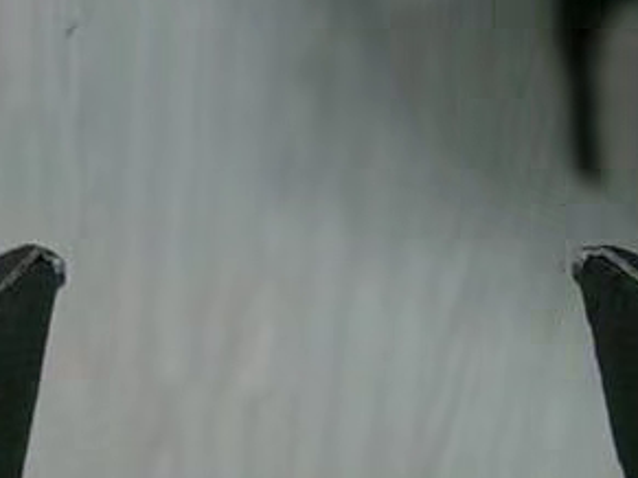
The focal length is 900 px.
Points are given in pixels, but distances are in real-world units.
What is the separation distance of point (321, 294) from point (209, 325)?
95mm

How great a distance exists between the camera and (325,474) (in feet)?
2.471

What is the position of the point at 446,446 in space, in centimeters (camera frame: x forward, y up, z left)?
(72.1, -15.8, -9.6)

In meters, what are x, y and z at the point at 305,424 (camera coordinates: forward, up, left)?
(0.734, -0.146, 0.012)

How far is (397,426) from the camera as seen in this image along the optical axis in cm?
72.1

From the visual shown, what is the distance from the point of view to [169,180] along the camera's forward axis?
657 millimetres

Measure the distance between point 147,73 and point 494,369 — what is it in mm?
333

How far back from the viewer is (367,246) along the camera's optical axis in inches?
25.78

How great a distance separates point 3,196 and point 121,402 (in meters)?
0.200

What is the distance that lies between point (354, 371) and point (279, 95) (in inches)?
8.92

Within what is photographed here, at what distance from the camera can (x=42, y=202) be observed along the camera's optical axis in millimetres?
676

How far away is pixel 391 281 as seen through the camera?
66.5 cm

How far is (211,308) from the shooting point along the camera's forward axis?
69.9 cm

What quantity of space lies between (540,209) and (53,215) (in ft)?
1.176

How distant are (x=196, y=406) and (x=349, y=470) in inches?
5.25

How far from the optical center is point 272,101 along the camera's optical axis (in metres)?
0.616

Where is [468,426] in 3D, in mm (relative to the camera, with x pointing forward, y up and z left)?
(709, -140, -112)

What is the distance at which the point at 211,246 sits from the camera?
2.216 feet
